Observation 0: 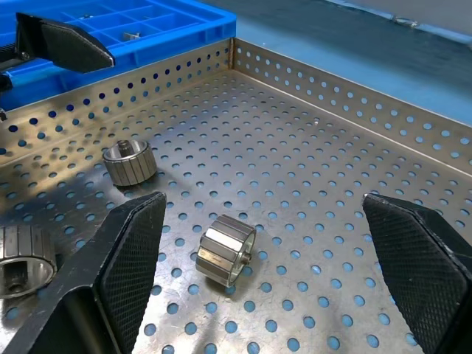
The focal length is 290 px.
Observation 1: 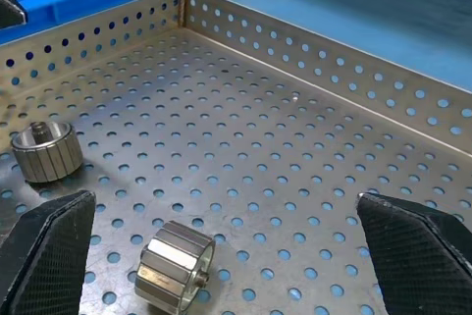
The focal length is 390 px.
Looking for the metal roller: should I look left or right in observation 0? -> left
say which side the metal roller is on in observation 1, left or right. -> left
